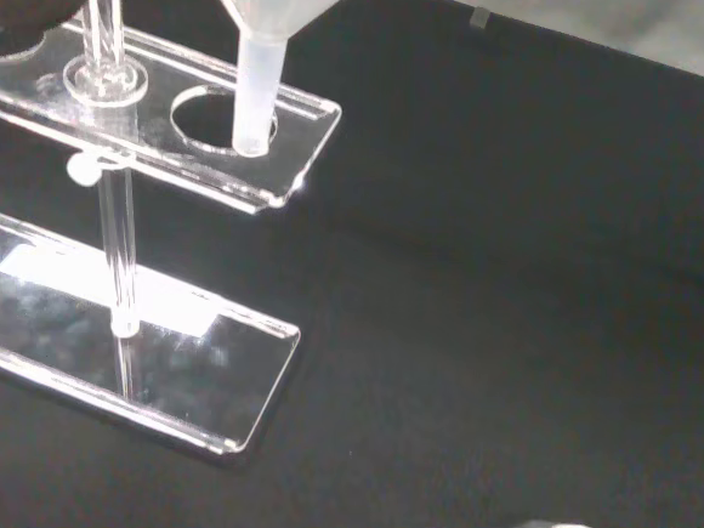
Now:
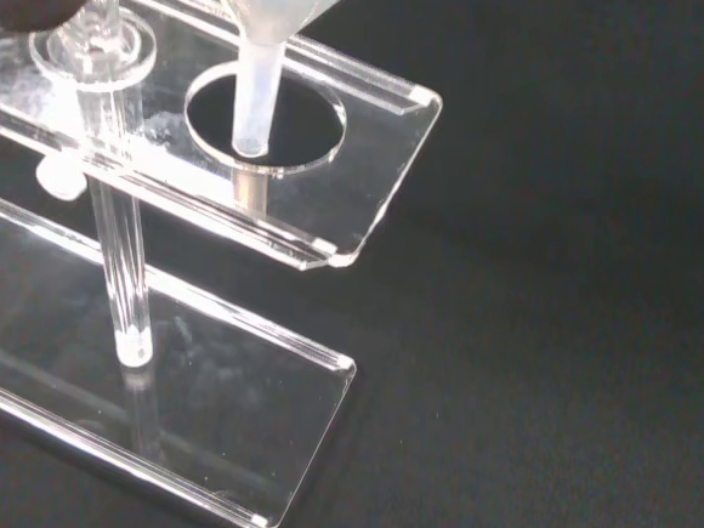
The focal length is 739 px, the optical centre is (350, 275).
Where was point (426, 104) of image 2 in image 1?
[331, 112]
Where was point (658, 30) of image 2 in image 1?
[540, 78]
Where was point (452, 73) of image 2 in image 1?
[372, 114]
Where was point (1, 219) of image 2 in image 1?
[10, 233]
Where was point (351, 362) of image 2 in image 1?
[296, 330]
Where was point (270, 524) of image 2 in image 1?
[238, 445]
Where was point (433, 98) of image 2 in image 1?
[336, 108]
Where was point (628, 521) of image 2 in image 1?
[515, 437]
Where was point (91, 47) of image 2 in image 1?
[104, 80]
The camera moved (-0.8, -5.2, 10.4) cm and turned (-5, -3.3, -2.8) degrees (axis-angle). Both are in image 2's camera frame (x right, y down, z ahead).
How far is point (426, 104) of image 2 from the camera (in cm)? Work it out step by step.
Same point in image 1: (331, 112)
Lens distortion: small
Without the rotation = (331, 112) rotated by (5, 3.3, 2.8) degrees = (383, 43)
Parallax in y = 43 − 104 = -61 px
Pixels from centre = 43 − 275 = -232 px
Depth = (focal length × move down − pixels from centre × move ahead) / parallax = (739 × (-5.2) − (-232) × 10.4) / (-61) = (-3842.8 − (-2412.8)) / (-61) = -1430 / (-61) = 23.4 cm
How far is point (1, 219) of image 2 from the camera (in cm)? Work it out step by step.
Same point in image 1: (10, 233)
Lens distortion: small
Without the rotation = (10, 233) rotated by (5, 3.3, 2.8) degrees = (61, 154)
Parallax in y = 154 − 219 = -65 px
Pixels from centre = 154 − 275 = -121 px
Depth = (focal length × move down − pixels from centre × move ahead) / parallax = (739 × (-5.2) − (-121) × 10.4) / (-65) = (-3842.8 − (-1258.4)) / (-65) = -2584.4 / (-65) = 39.8 cm
